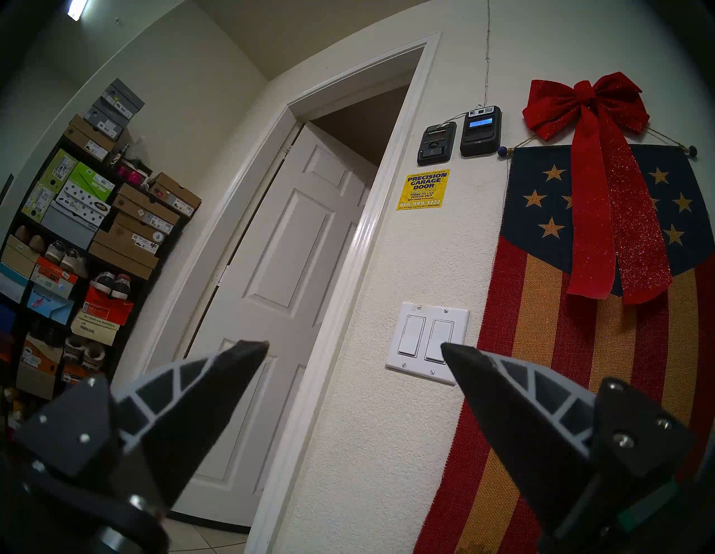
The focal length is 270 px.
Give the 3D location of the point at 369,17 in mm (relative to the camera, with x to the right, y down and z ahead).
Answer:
(77, -1496, 1341)

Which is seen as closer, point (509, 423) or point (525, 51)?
point (509, 423)

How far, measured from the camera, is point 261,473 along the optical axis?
107.0 centimetres

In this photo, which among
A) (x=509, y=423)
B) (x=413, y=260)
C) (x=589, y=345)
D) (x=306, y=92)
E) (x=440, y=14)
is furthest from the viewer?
(x=306, y=92)

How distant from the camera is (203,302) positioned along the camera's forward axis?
1083mm

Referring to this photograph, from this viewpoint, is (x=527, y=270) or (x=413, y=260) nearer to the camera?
(x=527, y=270)

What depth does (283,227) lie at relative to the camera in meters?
1.287

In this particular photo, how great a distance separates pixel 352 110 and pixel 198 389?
1.622 metres

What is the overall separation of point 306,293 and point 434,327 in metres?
0.956

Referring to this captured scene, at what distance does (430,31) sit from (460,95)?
0.590 metres

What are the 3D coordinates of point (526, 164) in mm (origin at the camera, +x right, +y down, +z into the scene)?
(308, -201, 456)

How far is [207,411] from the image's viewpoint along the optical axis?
2.91 inches

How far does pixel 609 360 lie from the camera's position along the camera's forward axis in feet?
0.891

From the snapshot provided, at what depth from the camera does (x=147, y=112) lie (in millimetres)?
1289

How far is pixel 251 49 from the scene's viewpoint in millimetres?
1704

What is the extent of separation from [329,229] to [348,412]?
1091 mm

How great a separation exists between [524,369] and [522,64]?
0.856 m

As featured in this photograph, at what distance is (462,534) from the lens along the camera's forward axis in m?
0.264

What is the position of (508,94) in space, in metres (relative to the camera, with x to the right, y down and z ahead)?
(0.359, -0.426, 0.568)

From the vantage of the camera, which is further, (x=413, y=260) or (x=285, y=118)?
(x=285, y=118)

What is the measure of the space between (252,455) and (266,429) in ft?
0.405

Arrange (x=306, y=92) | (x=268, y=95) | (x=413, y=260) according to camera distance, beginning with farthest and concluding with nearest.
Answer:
(x=268, y=95) → (x=306, y=92) → (x=413, y=260)

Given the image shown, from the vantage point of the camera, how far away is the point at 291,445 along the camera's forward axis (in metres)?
0.445
